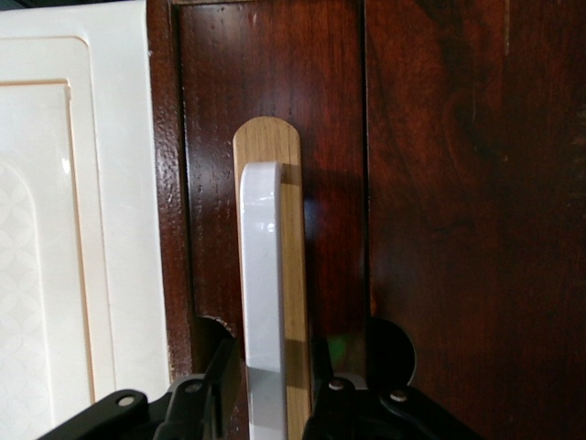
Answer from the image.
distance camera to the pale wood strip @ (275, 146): 15 centimeters.
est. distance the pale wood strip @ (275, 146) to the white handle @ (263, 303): 7 centimeters.
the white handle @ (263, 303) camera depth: 13 centimeters.
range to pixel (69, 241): 17 centimeters.
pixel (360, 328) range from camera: 16 centimeters.
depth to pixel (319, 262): 16 centimeters.
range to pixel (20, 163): 17 centimeters.
